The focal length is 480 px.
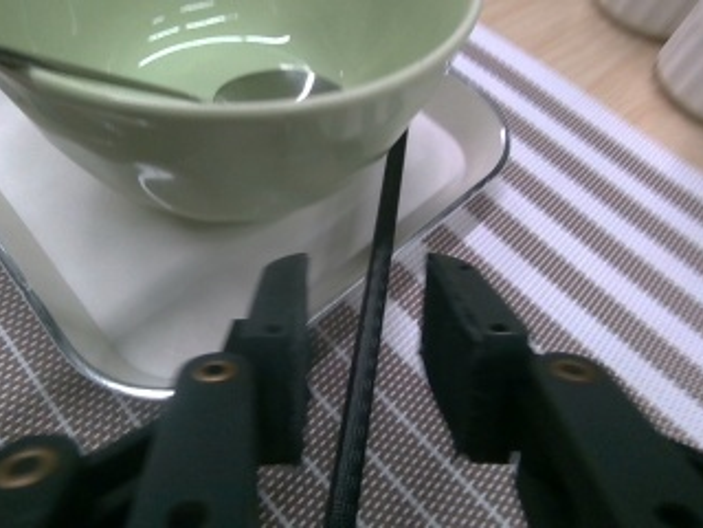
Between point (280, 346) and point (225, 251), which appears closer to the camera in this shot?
point (280, 346)

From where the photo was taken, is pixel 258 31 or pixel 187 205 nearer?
pixel 187 205

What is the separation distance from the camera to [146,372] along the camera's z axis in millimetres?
118

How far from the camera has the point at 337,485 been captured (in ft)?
0.263

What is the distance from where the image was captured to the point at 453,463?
0.122 m

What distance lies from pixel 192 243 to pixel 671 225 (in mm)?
169

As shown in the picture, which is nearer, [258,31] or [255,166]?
[255,166]

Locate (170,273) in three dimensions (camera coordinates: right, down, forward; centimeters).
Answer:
(-5.2, 0.3, 13.3)

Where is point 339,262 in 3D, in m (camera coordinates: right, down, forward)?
(-0.004, 0.000, 0.145)

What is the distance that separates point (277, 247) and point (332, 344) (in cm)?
3.5

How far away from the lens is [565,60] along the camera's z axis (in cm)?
22.3

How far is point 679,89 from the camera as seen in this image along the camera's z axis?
0.697ft

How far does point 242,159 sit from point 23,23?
0.073 m

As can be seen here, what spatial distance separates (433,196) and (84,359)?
4.51 inches

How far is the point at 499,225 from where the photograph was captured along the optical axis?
0.541 ft

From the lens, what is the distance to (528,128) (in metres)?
0.194

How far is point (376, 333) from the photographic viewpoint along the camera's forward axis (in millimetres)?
102
